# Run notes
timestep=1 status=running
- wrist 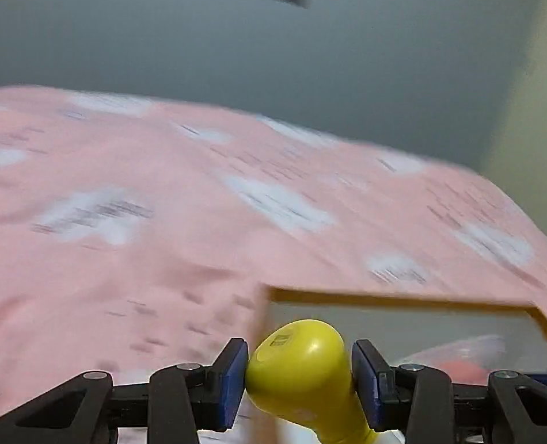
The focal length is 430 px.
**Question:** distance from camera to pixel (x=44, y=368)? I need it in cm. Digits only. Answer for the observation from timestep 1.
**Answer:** 33.3

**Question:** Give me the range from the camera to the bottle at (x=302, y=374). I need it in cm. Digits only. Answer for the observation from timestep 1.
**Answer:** 12.3

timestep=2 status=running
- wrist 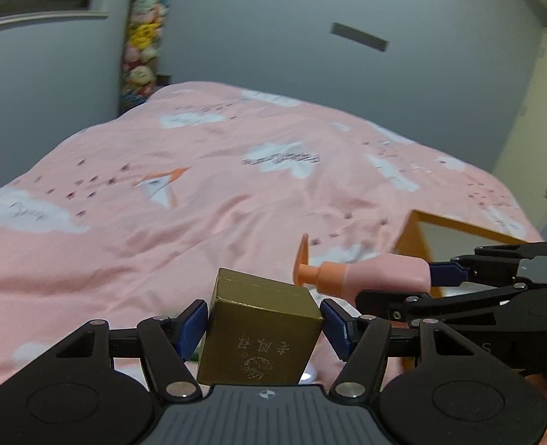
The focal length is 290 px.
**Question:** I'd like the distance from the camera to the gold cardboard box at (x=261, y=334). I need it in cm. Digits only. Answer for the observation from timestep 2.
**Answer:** 12.7

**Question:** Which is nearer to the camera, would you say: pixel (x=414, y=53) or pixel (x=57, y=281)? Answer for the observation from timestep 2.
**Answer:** pixel (x=57, y=281)

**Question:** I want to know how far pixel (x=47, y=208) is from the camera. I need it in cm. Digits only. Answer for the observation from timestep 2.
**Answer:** 32.1

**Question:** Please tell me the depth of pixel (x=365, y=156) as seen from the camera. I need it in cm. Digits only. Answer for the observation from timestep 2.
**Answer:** 69.5

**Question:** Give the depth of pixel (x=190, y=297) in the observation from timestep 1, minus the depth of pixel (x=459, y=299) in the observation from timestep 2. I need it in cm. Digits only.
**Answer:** 41.3

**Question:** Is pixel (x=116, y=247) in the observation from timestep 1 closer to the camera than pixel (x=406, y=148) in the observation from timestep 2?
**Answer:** Yep

